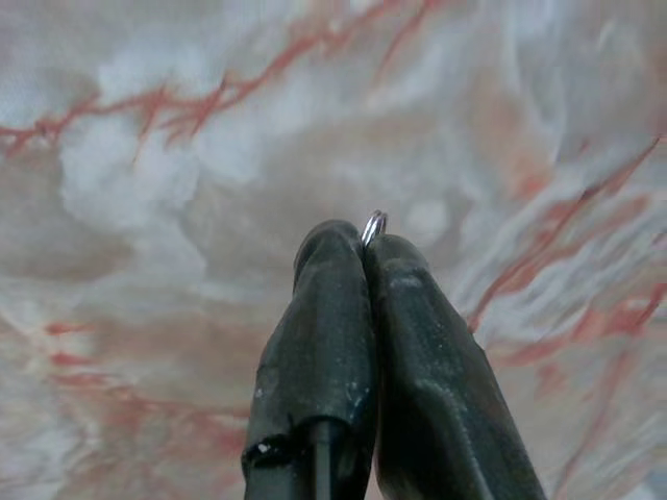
### Depth comparison between the spot at [576, 343] and the spot at [467, 138]: which is farther?
The spot at [576, 343]

### Next: the spot at [194, 472] or the spot at [75, 121], which is closer to the camera?
The spot at [75, 121]

### how far apart the spot at [194, 472] and the spot at [630, 258]
[mm] A rough figure will do.
369 mm

### is the spot at [265, 193] closer than 300 mm to the camera
Yes

### Tell me how far it is between the spot at [265, 193] and the spot at [75, 121]. [mm] A rough figure will do.
84 mm

### camera to the spot at [66, 446] distance pls
[mm] A rough figure will do.
279 mm

### What's the distance to the spot at [630, 258] from the camera position (mm)? A rough figure will do.
303 mm

